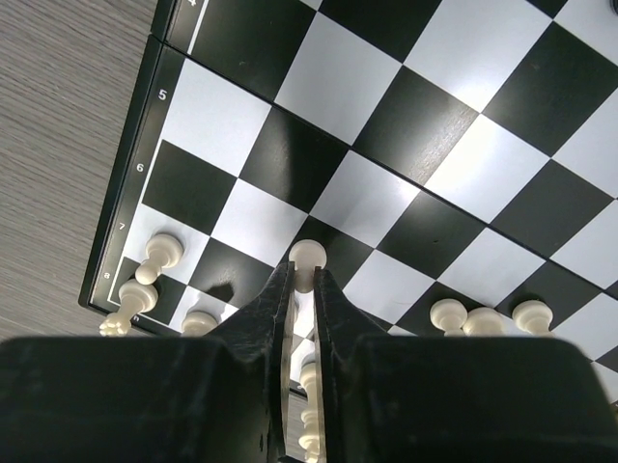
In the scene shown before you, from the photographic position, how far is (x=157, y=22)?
12.3 cm

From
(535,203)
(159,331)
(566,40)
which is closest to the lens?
(566,40)

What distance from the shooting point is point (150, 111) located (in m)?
0.137

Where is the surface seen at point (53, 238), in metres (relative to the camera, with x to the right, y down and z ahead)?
(-0.131, 0.004, 0.191)

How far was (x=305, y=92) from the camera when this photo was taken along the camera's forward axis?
0.128 metres

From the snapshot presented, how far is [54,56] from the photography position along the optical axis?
145 millimetres

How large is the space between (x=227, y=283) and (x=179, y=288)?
0.081 ft

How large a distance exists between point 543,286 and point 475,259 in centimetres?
3.4

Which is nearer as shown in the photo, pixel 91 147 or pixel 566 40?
pixel 566 40

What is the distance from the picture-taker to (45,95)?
154 mm

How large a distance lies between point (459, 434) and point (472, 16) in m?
0.122

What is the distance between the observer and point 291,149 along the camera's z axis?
0.457ft

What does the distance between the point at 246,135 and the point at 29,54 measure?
93mm

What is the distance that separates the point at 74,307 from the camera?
21.6 cm

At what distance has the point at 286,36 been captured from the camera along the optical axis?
0.120m

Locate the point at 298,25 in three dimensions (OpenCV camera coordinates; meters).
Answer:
(-0.004, -0.065, 0.118)

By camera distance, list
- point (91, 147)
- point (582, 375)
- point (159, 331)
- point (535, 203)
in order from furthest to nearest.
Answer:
point (159, 331) > point (91, 147) > point (535, 203) > point (582, 375)

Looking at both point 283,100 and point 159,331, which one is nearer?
point 283,100

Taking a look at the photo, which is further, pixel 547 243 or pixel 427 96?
pixel 547 243

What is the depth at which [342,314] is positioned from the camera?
0.313 ft

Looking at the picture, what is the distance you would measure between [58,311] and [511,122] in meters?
0.249

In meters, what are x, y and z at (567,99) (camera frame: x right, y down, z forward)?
(0.084, -0.043, 0.122)

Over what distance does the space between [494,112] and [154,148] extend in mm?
123
